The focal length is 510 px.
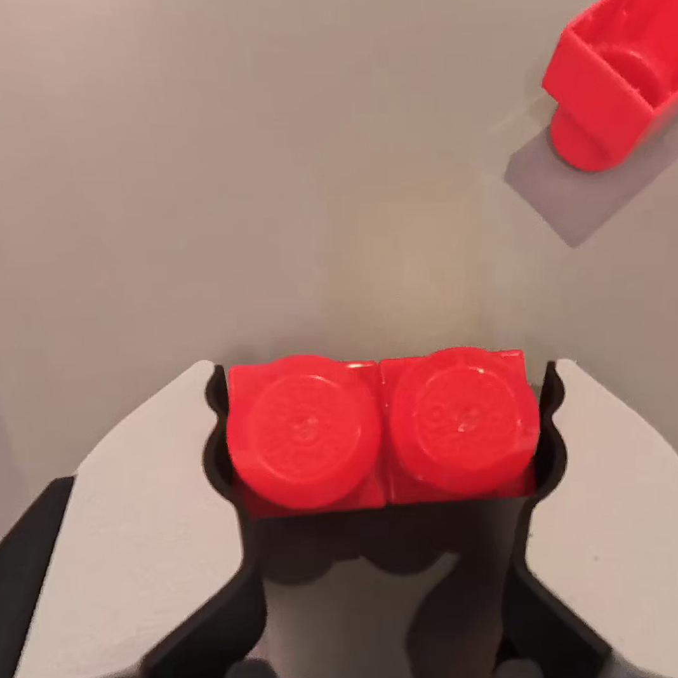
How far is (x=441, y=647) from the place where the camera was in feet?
0.41

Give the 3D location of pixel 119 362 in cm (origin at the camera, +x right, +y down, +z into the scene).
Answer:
(-6.2, 0.8, 15.5)

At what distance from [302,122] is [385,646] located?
15.7 cm

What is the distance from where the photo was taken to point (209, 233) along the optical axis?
0.538 ft

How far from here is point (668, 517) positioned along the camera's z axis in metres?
0.07

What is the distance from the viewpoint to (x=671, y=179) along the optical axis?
0.16 meters

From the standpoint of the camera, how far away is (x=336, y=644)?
0.422 ft

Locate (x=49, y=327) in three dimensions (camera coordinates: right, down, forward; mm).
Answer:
(-83, -2, 159)

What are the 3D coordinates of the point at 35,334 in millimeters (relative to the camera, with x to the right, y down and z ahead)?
(-86, 0, 159)

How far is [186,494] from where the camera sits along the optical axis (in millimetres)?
84

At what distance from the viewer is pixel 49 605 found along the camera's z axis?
67 mm

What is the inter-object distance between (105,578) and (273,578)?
0.242ft

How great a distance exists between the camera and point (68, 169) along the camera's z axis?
0.17 metres

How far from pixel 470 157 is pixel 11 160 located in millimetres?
141

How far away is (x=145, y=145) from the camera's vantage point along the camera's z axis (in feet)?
0.57
